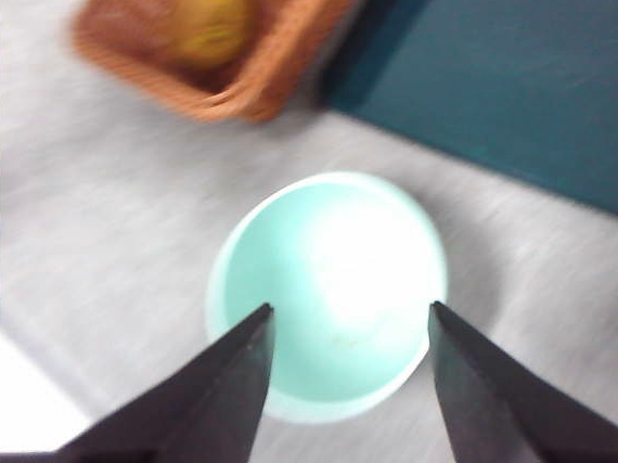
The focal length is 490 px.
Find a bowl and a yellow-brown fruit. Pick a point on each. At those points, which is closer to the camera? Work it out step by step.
Bowl: at (329, 290), depth ≈ 29.5 cm
Yellow-brown fruit: at (213, 18), depth ≈ 35.3 cm
Depths: 29.5 < 35.3
Answer: bowl
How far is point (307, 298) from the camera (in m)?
0.296
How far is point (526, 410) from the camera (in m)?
0.075
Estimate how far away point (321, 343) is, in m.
0.284
